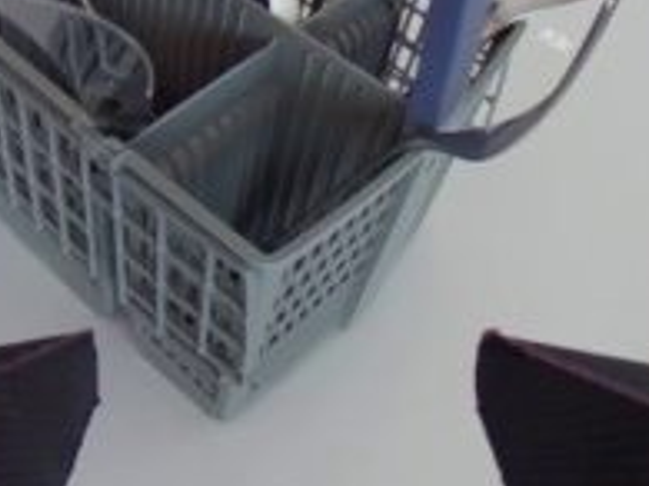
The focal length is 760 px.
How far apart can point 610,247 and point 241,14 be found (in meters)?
0.227

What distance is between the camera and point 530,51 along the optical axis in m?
0.447

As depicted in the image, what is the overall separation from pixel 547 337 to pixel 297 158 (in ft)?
0.480

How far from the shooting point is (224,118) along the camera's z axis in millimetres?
233

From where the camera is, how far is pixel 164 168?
0.716 ft

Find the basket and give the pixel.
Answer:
[198,64]

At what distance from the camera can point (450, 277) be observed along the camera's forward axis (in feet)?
1.105

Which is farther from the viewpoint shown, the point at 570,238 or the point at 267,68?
the point at 570,238

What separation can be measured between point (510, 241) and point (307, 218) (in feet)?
0.426

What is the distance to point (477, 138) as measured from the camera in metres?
0.199

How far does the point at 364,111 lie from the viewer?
0.230 m

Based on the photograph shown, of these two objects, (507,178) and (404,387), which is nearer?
(404,387)

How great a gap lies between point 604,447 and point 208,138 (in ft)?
0.563

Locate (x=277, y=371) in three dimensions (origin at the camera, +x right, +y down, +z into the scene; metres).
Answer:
(-0.017, 0.049, 0.285)

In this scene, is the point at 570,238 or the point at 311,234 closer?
the point at 311,234

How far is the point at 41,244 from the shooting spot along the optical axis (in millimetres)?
286

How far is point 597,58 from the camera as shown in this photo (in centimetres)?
45.9

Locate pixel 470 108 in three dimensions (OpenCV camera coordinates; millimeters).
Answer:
(46, -42, 233)
